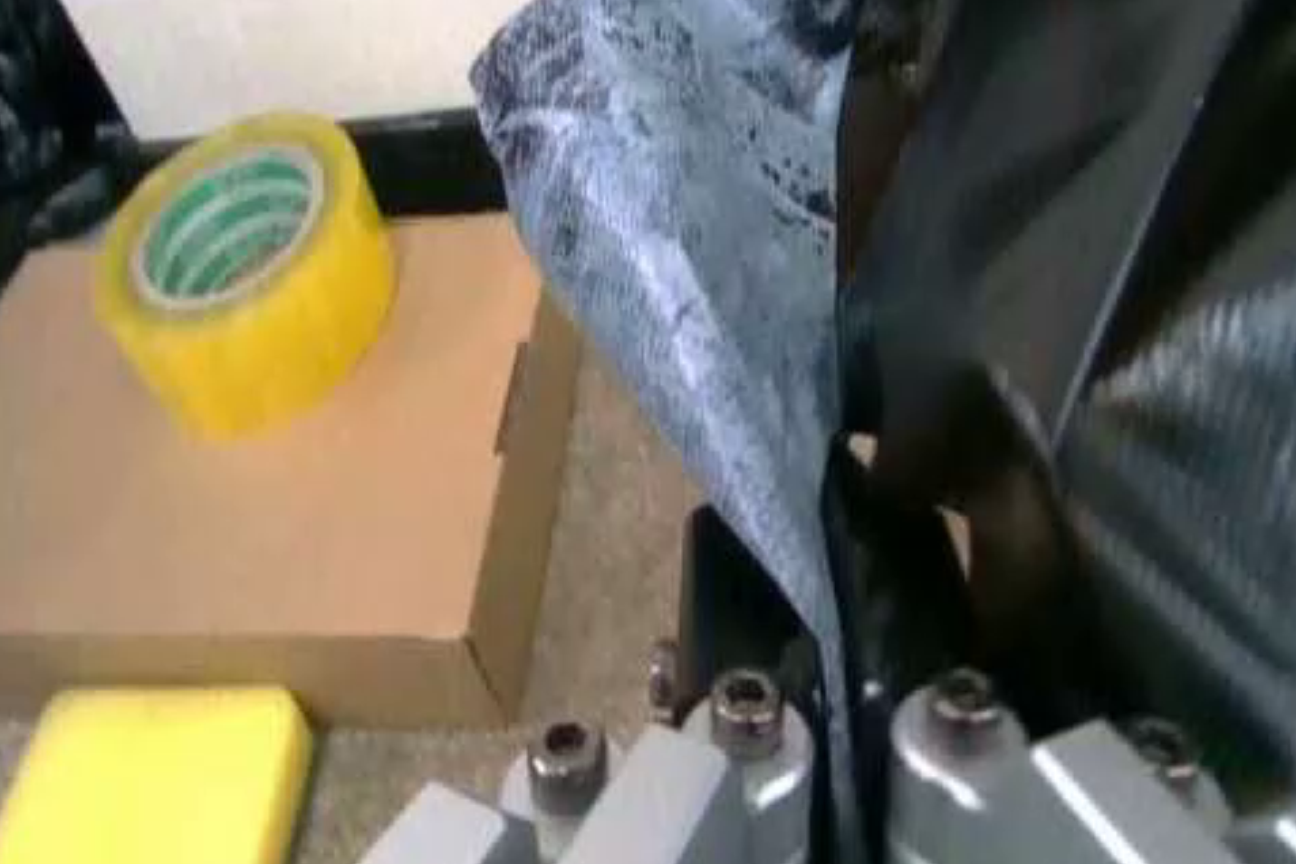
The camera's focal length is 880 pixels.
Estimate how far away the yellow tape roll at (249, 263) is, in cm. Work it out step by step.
Physical size ~ 12.6 cm
Endpoints: (174, 159), (334, 382)
Apparent size = sqrt((334 - 174)**2 + (382 - 159)**2) = 274 px
Depth = focal length * physical size / apparent size = 880 * 12.6 / 274 = 40.5 cm
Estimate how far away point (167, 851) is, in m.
0.357
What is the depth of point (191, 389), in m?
0.404
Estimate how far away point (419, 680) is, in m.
0.371
